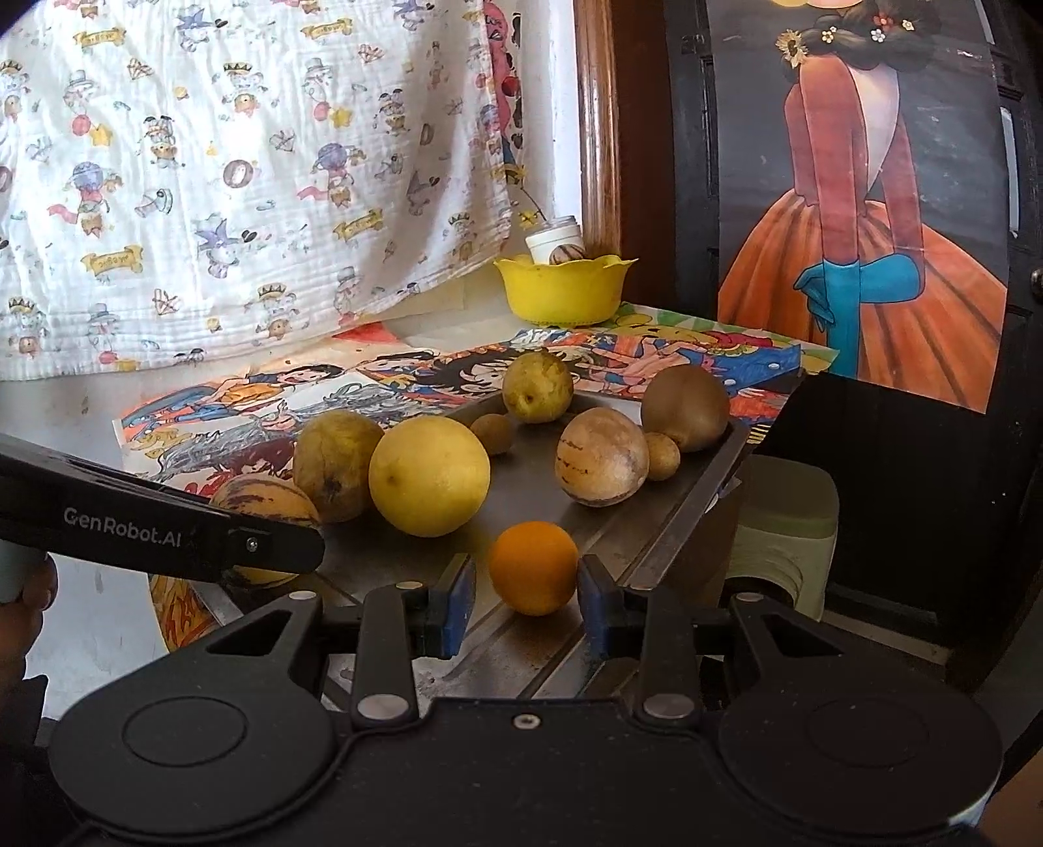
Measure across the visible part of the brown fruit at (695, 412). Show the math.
True size ≈ 5.6 cm
Opposite edges: (648, 384), (725, 430)
Size in the image = √((725 − 648)² + (430 − 384)²) = 90 px
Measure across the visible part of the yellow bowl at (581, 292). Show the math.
True size ≈ 17.0 cm
Opposite edges: (506, 291), (622, 291)
Size in the image = 622 − 506 = 116 px
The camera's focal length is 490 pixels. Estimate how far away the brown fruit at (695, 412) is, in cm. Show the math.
Distance from the camera = focal length × true size ÷ size in the image = 490 × 5.6 ÷ 90 = 30.5 cm
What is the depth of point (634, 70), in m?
0.674
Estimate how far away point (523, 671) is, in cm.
14.9
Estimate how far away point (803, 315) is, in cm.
79.4
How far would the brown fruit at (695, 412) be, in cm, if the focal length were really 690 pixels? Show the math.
Distance from the camera = focal length × true size ÷ size in the image = 690 × 5.6 ÷ 90 = 42.9 cm
